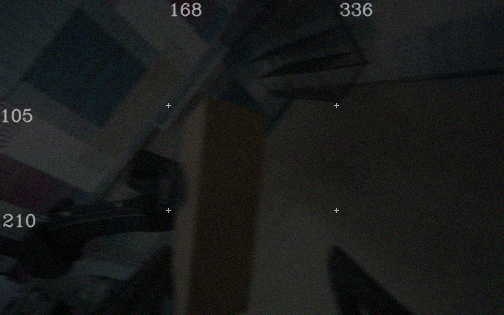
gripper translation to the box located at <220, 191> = left: 1.9 centimetres, then up: 0.8 centimetres, then forward: 4.2 centimetres
